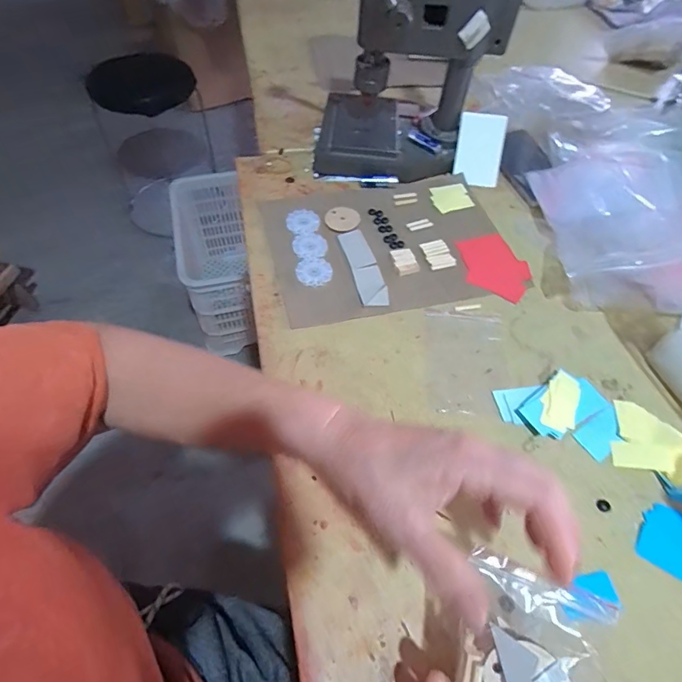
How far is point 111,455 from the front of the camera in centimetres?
107.2

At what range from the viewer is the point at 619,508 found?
353 millimetres

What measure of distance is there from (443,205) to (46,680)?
56.3 centimetres

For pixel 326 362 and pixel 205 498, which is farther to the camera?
pixel 205 498

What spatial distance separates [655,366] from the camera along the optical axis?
43.7 centimetres

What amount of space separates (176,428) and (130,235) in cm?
145.4

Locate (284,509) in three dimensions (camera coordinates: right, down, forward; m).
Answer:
(-0.044, 0.132, 0.338)

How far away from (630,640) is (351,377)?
282 millimetres

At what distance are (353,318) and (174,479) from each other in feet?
2.756

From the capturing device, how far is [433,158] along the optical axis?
0.586 meters

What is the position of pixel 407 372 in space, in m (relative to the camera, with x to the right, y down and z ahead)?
(0.064, 0.031, 0.420)

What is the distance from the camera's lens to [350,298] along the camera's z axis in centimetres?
46.1

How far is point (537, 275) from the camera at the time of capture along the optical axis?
1.649ft

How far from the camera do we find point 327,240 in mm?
512

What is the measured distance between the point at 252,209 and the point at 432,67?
1.743 feet

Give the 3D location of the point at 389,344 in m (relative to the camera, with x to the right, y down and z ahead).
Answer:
(0.049, 0.003, 0.435)

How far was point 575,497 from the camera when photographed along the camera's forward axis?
355mm

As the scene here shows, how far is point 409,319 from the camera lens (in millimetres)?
454

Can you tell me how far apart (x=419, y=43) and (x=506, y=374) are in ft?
1.307

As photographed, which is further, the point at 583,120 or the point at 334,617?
the point at 583,120

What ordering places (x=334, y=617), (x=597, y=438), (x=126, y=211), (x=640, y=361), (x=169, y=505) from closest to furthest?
(x=334, y=617) < (x=597, y=438) < (x=640, y=361) < (x=169, y=505) < (x=126, y=211)

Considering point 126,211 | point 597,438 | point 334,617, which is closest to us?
point 334,617

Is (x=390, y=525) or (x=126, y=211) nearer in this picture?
(x=390, y=525)
